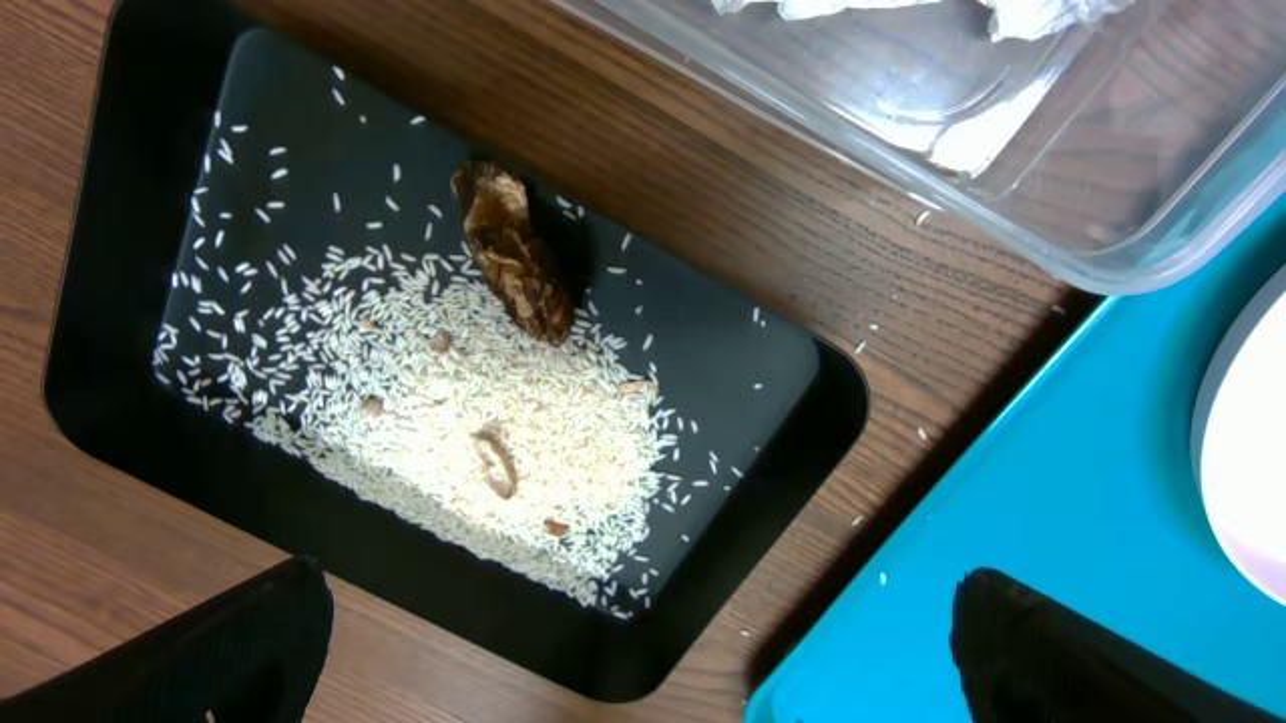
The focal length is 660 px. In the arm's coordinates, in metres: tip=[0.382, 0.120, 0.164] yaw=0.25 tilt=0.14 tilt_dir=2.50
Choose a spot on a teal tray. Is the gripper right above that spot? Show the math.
Teal tray: pixel (1065, 503)
Where the gripper would land: (681, 302)
Offset right in the picture ≈ 0.161 m
Offset up in the picture ≈ -0.079 m
Picture right, in the arm's axes = (cos(yaw), sin(yaw)) = (cos(0.25), sin(0.25)) = (0.969, 0.247)
Picture up, in the arm's axes = (-sin(yaw), cos(yaw)) = (-0.247, 0.969)
Move = offset right × picture right + offset up × picture up = 0.161 × (0.969, 0.247) + (-0.079) × (-0.247, 0.969) = (0.176, -0.037) m
New position = tip + move = (0.382, 0.120) + (0.176, -0.037) = (0.558, 0.083) m
Length of the move = √(0.176² + (-0.037)²) = 0.180 m
Lined up (within 0.02 m)? 0.180 ≥ 0.02, so no
